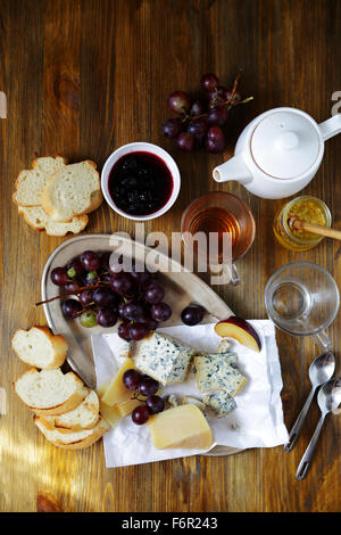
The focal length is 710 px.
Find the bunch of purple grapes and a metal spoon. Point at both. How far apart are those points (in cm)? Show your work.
Bunch of purple grapes: pixel (110, 295), depth ≈ 89.7 cm
Metal spoon: pixel (316, 379), depth ≈ 92.7 cm
Offset in the image plane ≈ 28.8 cm
Depth offset = 92.7 - 89.7 = 3.0 cm
Distance = √(offset in the image plane² + depth offset²) = √(28.8² + 3.0²) = 29.0 cm
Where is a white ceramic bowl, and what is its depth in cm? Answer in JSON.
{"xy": [143, 149], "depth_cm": 88.8}
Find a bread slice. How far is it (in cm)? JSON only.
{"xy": [73, 436], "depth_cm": 91.8}
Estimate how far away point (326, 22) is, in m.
0.94
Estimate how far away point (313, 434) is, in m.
0.93
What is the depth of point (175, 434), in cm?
90.0
